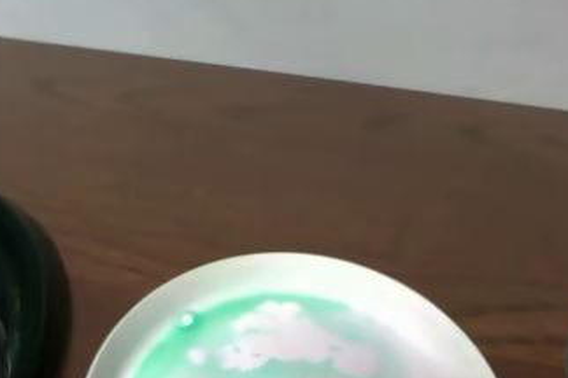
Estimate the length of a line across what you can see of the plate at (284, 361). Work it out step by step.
True span ≈ 18.2 cm
Edge pixels: (95, 359), (482, 359)
Apparent span = 482 − 95 = 387 px
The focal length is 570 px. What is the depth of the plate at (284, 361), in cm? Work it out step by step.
Distance from the camera = focal length × true span ÷ apparent span = 570 × 18.2 ÷ 387 = 26.8 cm
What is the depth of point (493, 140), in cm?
52.4
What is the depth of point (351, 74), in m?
0.608
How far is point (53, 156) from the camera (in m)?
0.449
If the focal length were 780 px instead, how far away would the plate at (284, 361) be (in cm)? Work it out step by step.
Distance from the camera = focal length × true span ÷ apparent span = 780 × 18.2 ÷ 387 = 36.7 cm
